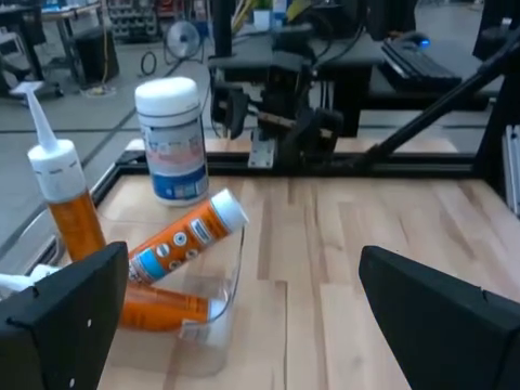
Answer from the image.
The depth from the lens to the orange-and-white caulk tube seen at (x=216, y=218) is 39.8 centimeters.
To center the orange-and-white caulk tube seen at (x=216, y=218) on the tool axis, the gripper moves 1.3 centimeters to the left and 10.2 centimeters down.
